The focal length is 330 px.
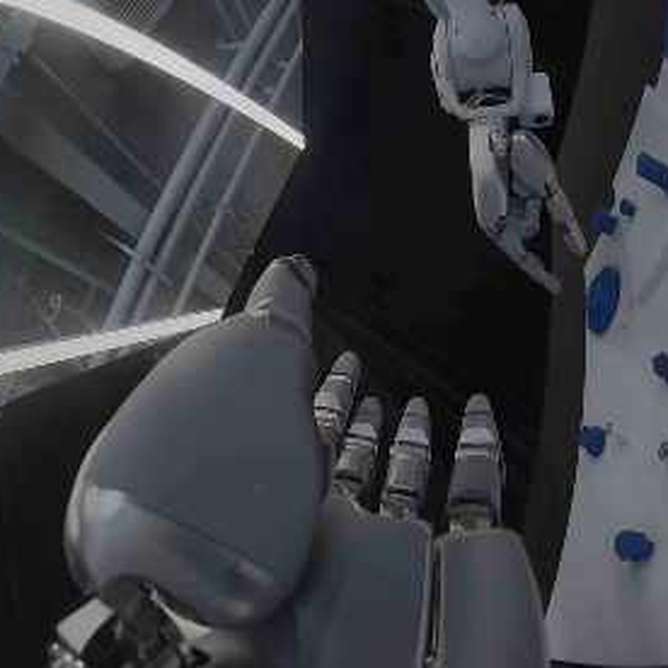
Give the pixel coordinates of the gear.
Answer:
[603,298]

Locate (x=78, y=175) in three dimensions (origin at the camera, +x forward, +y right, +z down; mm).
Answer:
(1502, -1510, -755)

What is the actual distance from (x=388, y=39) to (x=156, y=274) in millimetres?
1804

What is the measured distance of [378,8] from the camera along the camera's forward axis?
0.925 metres

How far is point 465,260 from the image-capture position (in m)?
1.145

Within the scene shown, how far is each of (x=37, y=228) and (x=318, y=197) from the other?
1808 millimetres

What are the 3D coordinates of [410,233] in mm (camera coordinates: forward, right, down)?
(1271, 302, -304)

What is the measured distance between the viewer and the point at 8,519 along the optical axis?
40.3 cm

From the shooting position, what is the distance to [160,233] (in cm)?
199.5

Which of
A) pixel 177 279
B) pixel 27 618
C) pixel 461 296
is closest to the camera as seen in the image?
pixel 27 618

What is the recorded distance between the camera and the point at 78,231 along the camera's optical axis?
1781 mm

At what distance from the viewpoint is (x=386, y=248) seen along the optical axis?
52.52 inches

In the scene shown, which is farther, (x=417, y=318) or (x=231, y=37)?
(x=231, y=37)

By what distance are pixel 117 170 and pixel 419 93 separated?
6.774 feet

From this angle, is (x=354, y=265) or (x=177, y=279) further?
(x=177, y=279)

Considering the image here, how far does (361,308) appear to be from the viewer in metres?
1.237

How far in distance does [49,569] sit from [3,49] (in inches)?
76.62

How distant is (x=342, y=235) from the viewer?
4.765 ft
